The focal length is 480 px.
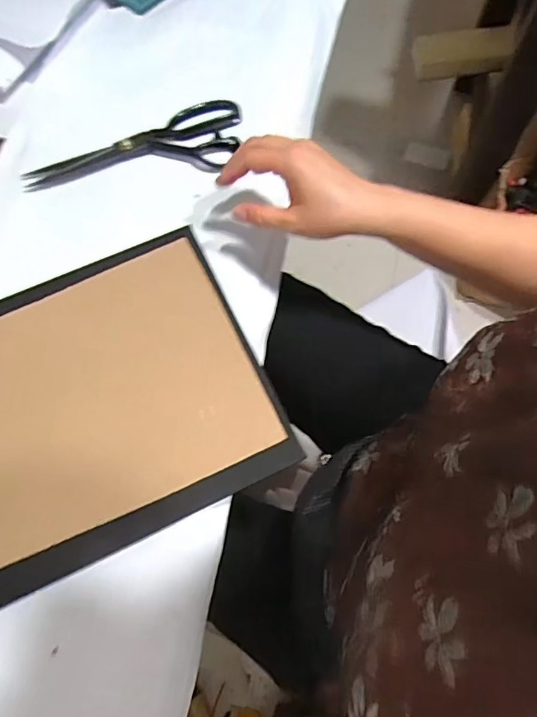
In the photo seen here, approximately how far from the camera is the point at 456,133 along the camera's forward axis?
1454 millimetres

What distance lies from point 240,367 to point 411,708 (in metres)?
0.279

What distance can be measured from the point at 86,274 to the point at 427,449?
357 mm

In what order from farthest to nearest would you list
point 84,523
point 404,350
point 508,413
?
point 404,350 → point 84,523 → point 508,413

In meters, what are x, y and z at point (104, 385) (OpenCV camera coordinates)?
(-0.150, 0.024, 0.441)

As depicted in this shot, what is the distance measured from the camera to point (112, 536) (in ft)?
1.297

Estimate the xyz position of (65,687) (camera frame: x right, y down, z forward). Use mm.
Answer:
(-155, 250, 367)

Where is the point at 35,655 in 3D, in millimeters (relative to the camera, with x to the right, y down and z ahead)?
(-180, 229, 372)

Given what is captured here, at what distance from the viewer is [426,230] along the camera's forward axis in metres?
0.427

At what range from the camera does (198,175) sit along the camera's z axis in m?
0.543

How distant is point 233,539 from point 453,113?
1.430 m

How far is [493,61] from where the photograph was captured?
49.52 inches

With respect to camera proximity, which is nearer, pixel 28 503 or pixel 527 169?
pixel 28 503

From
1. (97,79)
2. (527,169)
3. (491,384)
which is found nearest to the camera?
(491,384)

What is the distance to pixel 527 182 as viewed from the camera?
111.8cm

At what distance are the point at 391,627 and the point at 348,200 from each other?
1.047 feet

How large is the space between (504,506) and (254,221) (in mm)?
317

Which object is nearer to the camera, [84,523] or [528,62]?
[84,523]

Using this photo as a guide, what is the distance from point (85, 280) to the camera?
462 mm

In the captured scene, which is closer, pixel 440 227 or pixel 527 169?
pixel 440 227

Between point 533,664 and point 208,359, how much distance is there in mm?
326

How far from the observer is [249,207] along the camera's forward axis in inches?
17.13

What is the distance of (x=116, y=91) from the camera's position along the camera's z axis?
72.3 centimetres
